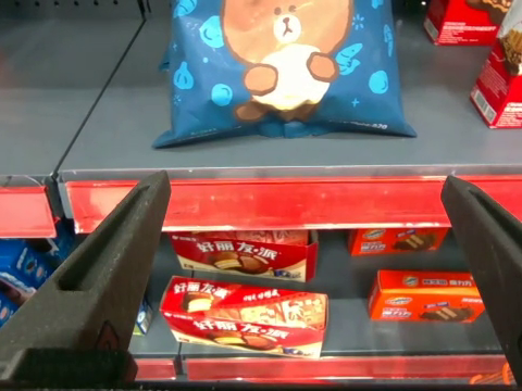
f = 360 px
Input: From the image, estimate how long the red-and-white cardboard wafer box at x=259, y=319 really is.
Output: about 0.236 meters
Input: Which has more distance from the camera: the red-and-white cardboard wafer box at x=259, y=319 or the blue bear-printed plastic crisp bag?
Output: the red-and-white cardboard wafer box
